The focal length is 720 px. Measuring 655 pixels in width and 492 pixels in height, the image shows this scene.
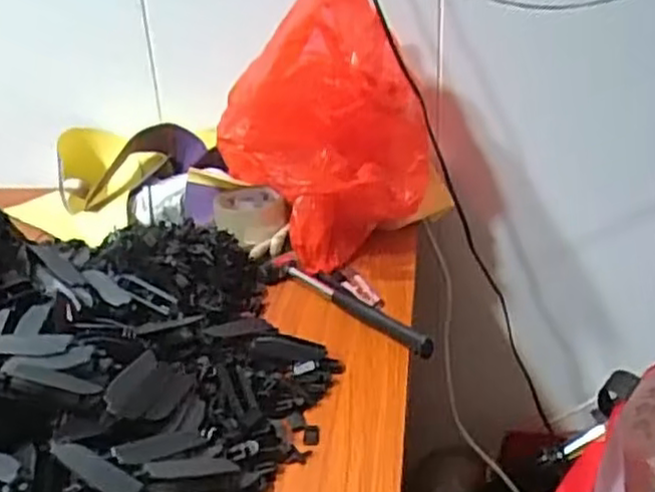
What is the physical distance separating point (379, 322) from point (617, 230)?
0.584 meters

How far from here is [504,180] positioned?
43.04 inches

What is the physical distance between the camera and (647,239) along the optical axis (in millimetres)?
1153

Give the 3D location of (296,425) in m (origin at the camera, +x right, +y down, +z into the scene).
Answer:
(-0.027, 0.153, 0.620)

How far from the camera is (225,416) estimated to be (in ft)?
1.931

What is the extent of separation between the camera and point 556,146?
1.090 metres

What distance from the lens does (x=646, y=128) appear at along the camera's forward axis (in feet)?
3.568

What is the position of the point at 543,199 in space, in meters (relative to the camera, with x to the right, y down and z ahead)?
(0.332, -0.072, 1.115)

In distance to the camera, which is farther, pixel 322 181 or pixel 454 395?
pixel 454 395

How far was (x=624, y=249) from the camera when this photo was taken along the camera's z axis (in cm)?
115.6

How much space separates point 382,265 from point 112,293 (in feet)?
1.099

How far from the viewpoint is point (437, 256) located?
105.7cm

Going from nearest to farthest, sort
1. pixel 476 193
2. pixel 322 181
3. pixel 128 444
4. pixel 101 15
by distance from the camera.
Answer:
1. pixel 128 444
2. pixel 322 181
3. pixel 101 15
4. pixel 476 193

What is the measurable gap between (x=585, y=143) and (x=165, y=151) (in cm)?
63.3

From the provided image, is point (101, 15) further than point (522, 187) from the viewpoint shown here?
No

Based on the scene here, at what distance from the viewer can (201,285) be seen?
76.5 centimetres

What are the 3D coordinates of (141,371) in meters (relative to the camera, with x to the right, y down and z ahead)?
(-0.152, 0.102, 0.590)

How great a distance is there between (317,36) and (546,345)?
60.7 cm

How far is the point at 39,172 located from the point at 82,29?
0.423m

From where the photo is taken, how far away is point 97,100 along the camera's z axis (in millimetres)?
1131

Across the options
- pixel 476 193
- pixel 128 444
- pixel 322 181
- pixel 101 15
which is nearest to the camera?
pixel 128 444

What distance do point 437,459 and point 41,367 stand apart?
810mm

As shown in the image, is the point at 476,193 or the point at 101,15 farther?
the point at 476,193
